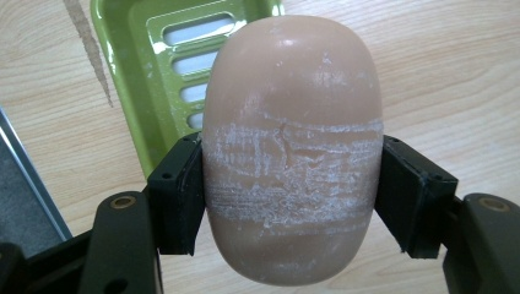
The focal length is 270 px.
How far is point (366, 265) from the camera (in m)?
0.205
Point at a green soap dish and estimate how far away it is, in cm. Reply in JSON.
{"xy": [161, 36], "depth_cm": 15.6}
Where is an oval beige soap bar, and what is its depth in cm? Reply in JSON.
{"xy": [293, 126], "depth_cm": 6.3}
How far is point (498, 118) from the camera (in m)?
0.177
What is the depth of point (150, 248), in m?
0.052
